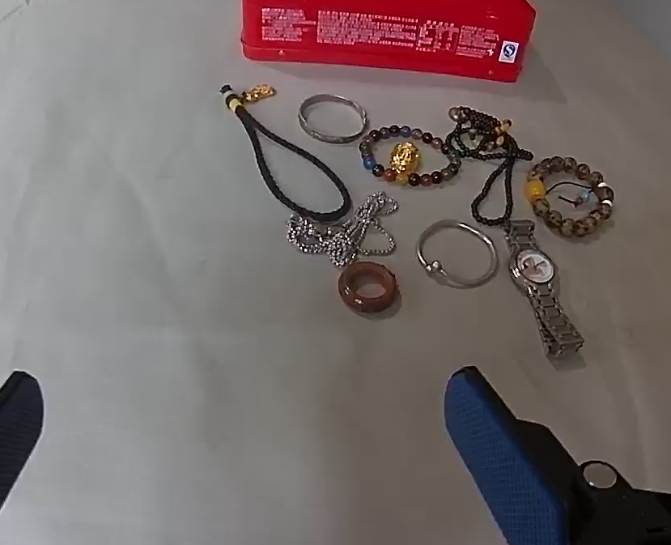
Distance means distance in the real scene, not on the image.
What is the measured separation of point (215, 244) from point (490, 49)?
28.9 centimetres

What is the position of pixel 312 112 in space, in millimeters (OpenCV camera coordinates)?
(-15, -113, 340)

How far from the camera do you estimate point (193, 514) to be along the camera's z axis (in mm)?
176

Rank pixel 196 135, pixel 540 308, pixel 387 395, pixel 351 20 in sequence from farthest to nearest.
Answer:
pixel 351 20, pixel 196 135, pixel 540 308, pixel 387 395

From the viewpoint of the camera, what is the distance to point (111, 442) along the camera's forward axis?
7.33 inches

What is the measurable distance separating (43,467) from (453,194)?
0.893ft

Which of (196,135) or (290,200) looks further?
(196,135)

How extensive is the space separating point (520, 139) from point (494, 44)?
9.1 centimetres

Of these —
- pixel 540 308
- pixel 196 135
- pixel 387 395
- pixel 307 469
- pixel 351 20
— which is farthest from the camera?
pixel 351 20

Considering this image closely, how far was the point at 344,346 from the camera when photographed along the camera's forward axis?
0.232 meters

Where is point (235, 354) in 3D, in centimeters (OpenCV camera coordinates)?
(-4.5, 3.8, 22.2)

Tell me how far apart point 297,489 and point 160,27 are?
0.411 metres

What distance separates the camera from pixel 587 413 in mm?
223

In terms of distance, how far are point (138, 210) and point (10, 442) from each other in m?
0.205

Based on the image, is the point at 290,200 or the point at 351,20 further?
the point at 351,20

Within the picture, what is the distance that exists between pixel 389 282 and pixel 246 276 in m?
0.073

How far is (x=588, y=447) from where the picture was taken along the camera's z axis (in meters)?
0.212

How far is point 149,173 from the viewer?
11.22 inches

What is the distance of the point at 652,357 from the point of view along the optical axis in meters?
0.247

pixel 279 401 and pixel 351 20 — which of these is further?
pixel 351 20

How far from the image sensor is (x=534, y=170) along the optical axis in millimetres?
319

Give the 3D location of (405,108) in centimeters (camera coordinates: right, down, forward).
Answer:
(5.6, -12.1, 35.7)

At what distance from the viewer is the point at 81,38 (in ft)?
1.261
